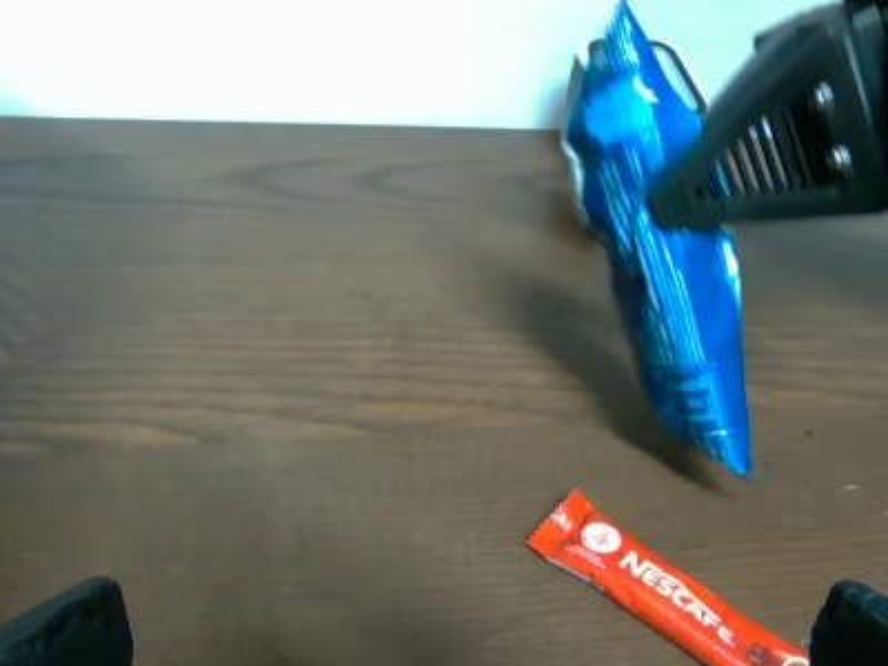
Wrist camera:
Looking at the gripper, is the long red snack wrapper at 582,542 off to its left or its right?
The long red snack wrapper at 582,542? right.
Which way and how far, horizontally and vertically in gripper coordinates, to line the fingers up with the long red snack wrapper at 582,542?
Shift 46 mm right and 114 mm down.
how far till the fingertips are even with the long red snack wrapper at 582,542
Around 152 mm forward.
